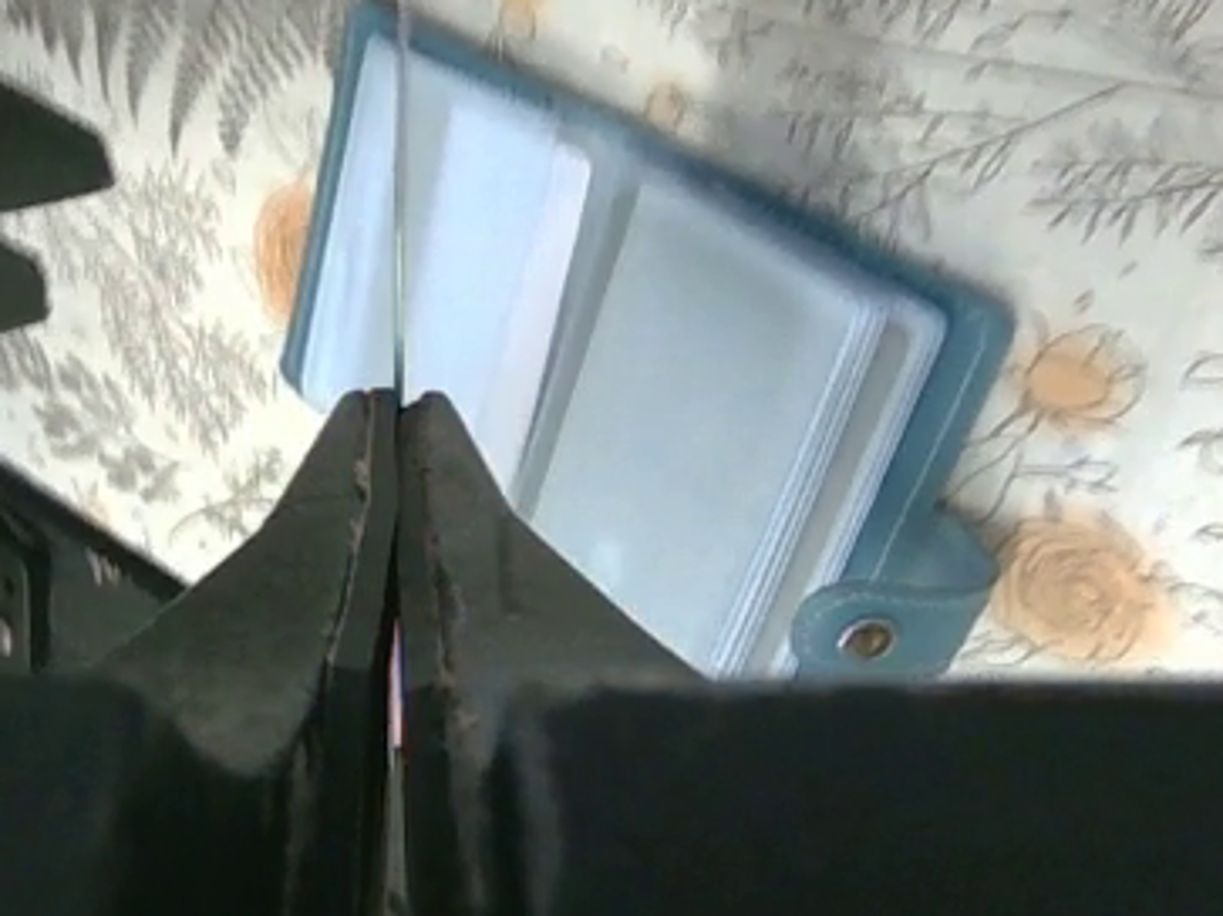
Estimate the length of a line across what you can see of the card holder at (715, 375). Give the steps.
Real size ~ 16.5 cm
Edge pixels: (315, 217), (981, 550)
Size in the image = sqrt((981 - 315)**2 + (550 - 217)**2) = 745 px
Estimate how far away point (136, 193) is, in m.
0.409
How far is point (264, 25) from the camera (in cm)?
36.0
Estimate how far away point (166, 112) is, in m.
0.393
